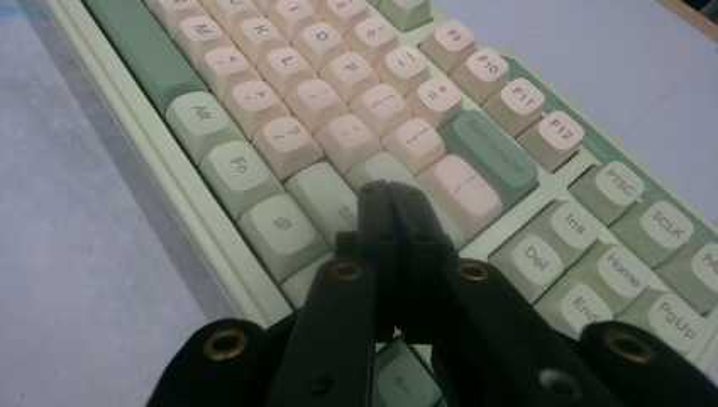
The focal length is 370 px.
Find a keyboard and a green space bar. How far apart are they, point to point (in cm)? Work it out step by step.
Keyboard: at (285, 100), depth ≈ 13.1 cm
Green space bar: at (158, 65), depth ≈ 12.4 cm
Difference in the image plane ≈ 4.3 cm
Depth difference = 13.1 - 12.4 = 0.7 cm
Total distance = √(difference in the image plane² + depth difference²) = √(4.3² + 0.7²) = 4.4 cm
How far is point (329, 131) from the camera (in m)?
0.123
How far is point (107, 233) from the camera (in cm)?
12.1
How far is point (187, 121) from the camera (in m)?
0.115
